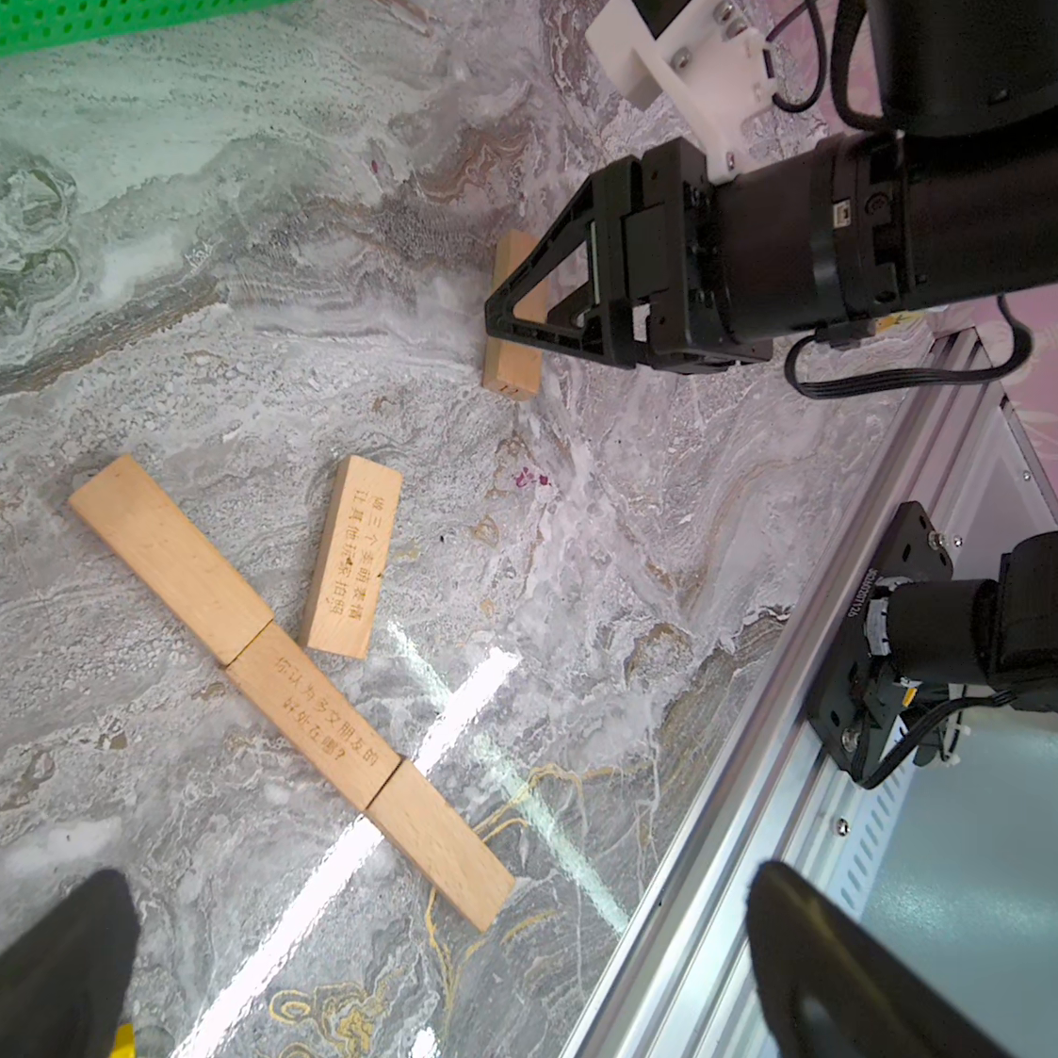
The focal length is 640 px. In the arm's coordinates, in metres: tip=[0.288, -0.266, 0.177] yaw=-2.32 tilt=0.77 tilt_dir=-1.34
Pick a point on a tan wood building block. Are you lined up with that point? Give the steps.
Tan wood building block: at (365, 500)
Spot straight below the gripper: (234, 740)
Offset right in the image ≈ 0.046 m
Offset up in the image ≈ 0.088 m
Image right, in the arm's axes = (cos(yaw), sin(yaw)) = (cos(-2.32), sin(-2.32)) = (-0.681, -0.732)
Image up, in the arm's axes = (-sin(yaw), cos(yaw)) = (0.732, -0.681)
Move = offset right × image right + offset up × image up = 0.046 × (-0.681, -0.732) + 0.088 × (0.732, -0.681) = (0.033, -0.094) m
Target = tip + move = (0.288, -0.266) + (0.033, -0.094) = (0.321, -0.360) m
Length of the move = √(0.033² + (-0.094)²) = 0.100 m
Lined up (within 0.02 m)? 0.100 ≥ 0.02, so no
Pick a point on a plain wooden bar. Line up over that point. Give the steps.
Plain wooden bar: at (125, 508)
Spot straight below the gripper: (234, 740)
Offset right in the image ≈ -0.042 m
Offset up in the image ≈ 0.077 m
Image right, in the arm's axes = (cos(yaw), sin(yaw)) = (cos(-2.32), sin(-2.32)) = (-0.681, -0.732)
Image up, in the arm's axes = (-sin(yaw), cos(yaw)) = (0.732, -0.681)
Move = offset right × image right + offset up × image up = -0.042 × (-0.681, -0.732) + 0.077 × (0.732, -0.681) = (0.085, -0.022) m
Target = tip + move = (0.288, -0.266) + (0.085, -0.022) = (0.373, -0.288) m
Length of the move = √(0.085² + (-0.022)²) = 0.088 m
Lined up already (within 0.02 m)? 0.088 ≥ 0.02, so no
